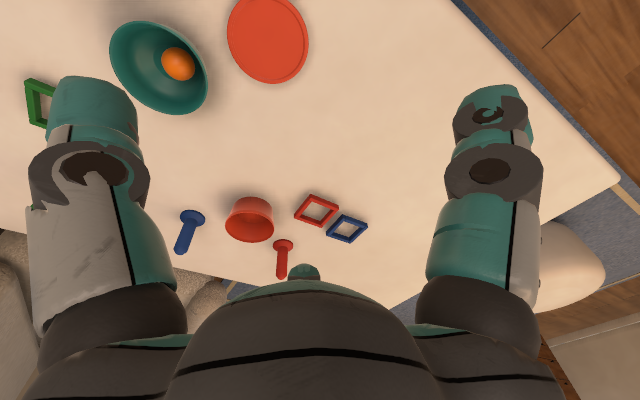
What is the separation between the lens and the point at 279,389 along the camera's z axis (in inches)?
1.00

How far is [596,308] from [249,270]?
4.449 m

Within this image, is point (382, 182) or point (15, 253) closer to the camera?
point (382, 182)

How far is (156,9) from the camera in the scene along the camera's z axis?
31.4 cm

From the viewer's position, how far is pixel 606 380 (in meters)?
3.407

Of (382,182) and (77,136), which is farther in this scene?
(382,182)

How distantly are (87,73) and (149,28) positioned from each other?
0.131 m

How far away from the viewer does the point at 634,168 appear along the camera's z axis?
61.25 inches

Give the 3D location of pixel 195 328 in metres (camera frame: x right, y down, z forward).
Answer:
(-0.737, 0.761, 1.539)

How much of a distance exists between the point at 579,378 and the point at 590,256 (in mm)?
3553

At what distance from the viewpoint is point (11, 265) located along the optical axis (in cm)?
117.9

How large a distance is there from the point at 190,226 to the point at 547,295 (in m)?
2.139

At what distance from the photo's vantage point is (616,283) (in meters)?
2.627

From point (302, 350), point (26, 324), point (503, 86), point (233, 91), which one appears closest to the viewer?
point (302, 350)

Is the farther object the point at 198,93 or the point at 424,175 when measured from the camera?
the point at 424,175

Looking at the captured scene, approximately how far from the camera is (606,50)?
1077 mm

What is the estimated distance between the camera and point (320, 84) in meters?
0.387

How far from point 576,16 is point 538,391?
151.4 centimetres

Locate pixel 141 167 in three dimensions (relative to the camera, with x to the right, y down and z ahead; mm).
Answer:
(-50, -9, 72)

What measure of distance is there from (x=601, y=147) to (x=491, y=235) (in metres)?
2.061

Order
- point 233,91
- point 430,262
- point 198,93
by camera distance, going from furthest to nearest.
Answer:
point 233,91 → point 198,93 → point 430,262

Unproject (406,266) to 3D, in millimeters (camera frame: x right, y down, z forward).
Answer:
(257, 197, 771)

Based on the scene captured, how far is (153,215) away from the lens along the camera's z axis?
0.562 metres
